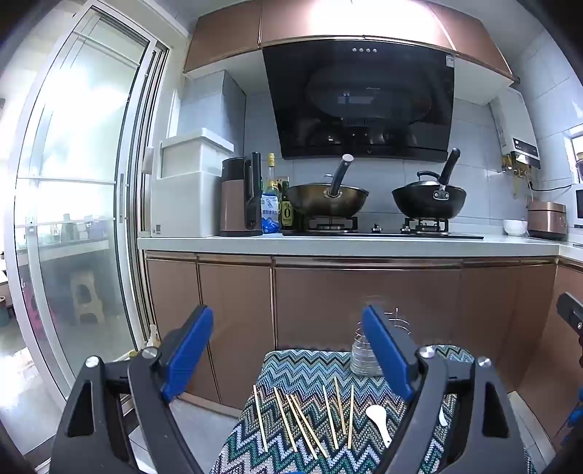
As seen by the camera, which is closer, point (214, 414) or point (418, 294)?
point (418, 294)

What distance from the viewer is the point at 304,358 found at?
0.590 metres

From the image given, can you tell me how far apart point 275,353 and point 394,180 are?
993 millimetres

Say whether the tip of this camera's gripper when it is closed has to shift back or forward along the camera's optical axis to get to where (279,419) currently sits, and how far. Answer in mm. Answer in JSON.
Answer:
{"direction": "forward", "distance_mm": 228}

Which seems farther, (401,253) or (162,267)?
(162,267)

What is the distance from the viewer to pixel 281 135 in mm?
1021

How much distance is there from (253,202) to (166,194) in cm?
32.9

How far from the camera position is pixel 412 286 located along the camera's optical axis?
1.806 ft

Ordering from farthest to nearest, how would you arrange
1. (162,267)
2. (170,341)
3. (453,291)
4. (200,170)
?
(162,267) > (200,170) > (453,291) > (170,341)

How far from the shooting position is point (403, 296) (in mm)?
560

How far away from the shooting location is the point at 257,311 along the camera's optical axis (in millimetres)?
660

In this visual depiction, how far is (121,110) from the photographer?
0.683 metres

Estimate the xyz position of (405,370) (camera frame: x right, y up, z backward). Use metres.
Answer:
(0.043, -0.046, -0.064)

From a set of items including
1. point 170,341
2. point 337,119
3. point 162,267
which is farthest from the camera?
point 337,119

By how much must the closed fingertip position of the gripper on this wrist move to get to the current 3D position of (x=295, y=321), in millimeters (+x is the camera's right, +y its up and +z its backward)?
(21, -190, -508)

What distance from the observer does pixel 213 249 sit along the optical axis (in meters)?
0.660

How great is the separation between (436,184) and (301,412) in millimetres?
764

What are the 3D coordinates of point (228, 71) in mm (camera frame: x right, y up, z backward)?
(-311, 899, -869)

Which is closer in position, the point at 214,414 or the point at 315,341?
the point at 315,341

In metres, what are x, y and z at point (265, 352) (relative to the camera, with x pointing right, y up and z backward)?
(-0.078, -0.353, -0.676)

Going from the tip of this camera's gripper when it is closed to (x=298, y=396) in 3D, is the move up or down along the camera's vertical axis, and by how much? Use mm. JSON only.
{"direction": "down", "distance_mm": 311}

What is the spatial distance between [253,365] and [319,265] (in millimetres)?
430

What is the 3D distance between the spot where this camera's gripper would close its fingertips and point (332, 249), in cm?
46.7

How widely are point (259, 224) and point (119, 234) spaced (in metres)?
0.654

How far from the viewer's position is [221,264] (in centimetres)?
66.7

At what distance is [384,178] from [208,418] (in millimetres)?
1463

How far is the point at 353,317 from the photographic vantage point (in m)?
0.600
